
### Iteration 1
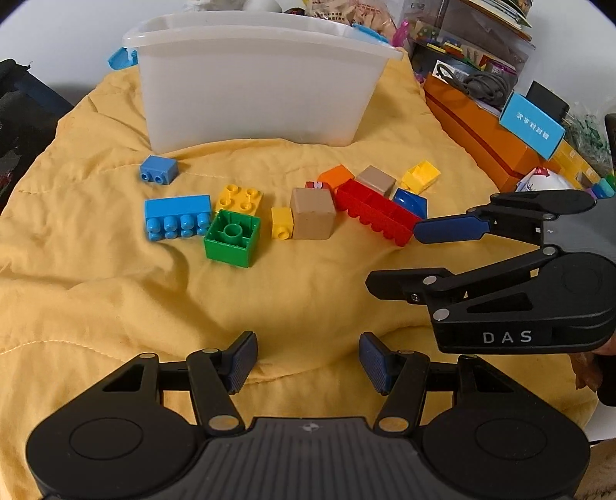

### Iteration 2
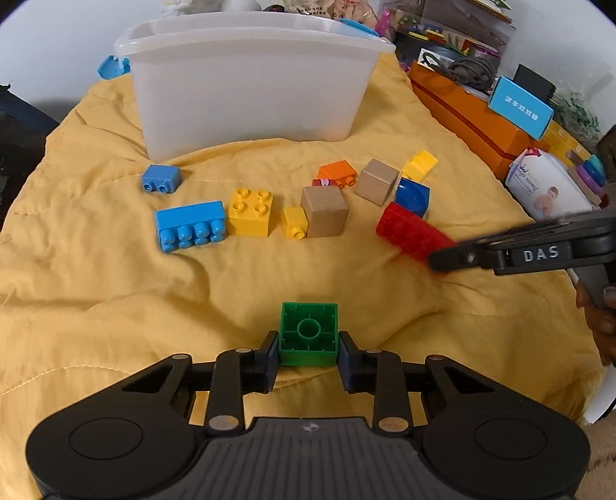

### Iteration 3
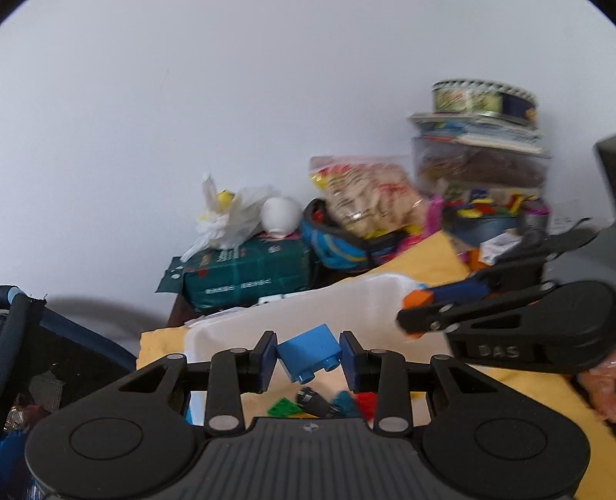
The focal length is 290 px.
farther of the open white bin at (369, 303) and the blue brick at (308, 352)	The open white bin
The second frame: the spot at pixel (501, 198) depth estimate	0.295 meters
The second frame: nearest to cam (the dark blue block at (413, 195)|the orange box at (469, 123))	The dark blue block
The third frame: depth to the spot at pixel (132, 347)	0.768 meters
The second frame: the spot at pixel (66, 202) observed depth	0.182 meters
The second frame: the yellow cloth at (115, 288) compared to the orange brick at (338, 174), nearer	The yellow cloth
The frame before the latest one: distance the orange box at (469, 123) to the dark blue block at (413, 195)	0.266 meters
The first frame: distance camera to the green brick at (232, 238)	0.170 meters
